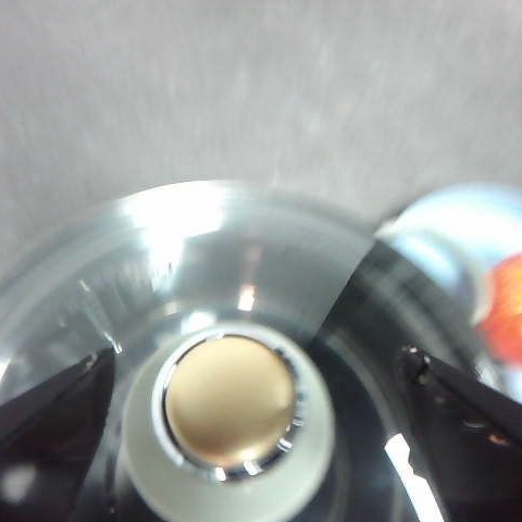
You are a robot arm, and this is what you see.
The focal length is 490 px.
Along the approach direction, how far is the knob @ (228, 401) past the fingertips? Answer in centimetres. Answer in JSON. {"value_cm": 1.1}
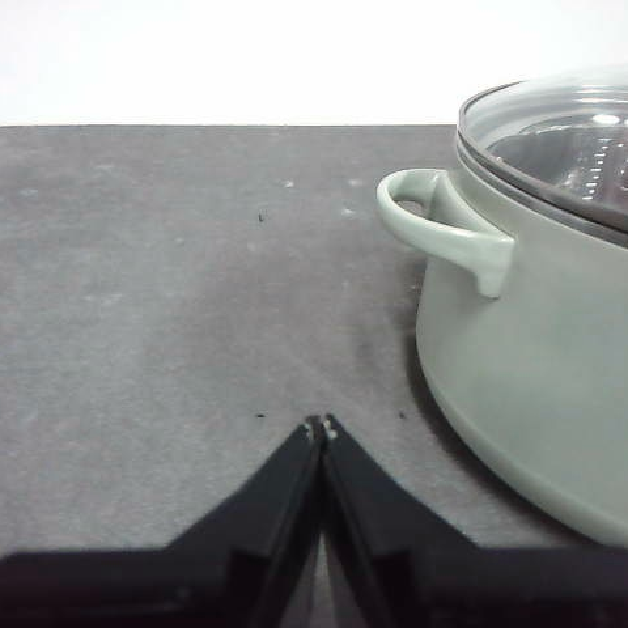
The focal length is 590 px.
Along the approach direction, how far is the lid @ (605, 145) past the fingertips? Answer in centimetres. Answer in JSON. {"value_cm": 23.0}
